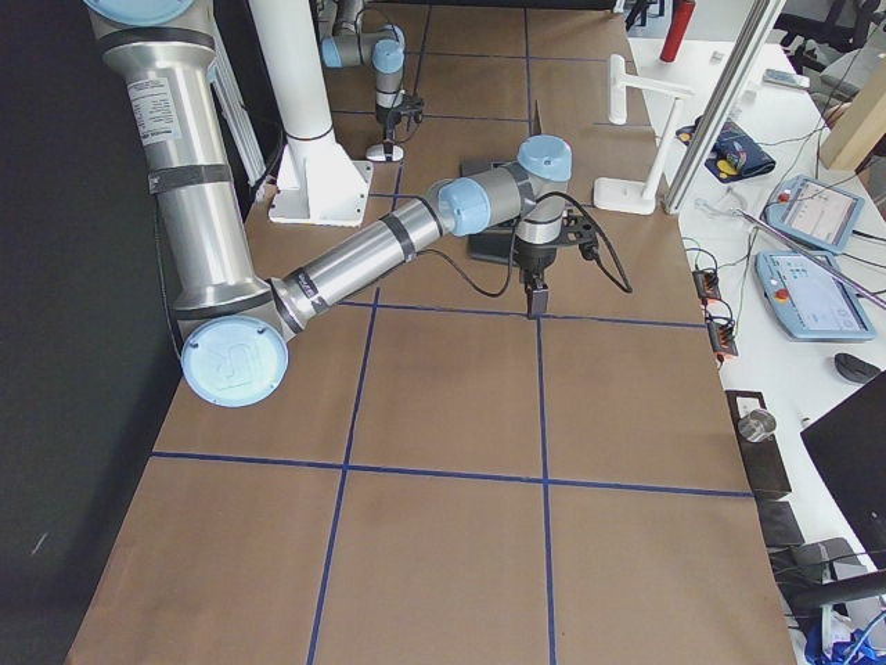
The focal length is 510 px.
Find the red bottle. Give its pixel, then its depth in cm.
(680, 22), 200.2 cm
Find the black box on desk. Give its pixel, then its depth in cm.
(756, 426), 108.2 cm
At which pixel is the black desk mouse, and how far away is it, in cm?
(853, 367), 124.7 cm
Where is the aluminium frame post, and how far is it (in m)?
(760, 24), 1.017 m
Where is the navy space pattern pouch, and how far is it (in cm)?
(733, 154), 172.3 cm
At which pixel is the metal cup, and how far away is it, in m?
(757, 424), 1.087 m
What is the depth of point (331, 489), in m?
1.000
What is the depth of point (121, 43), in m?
0.518
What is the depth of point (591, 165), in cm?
156.7
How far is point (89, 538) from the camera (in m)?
1.021
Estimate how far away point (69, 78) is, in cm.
83.6
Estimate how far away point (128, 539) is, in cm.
94.9
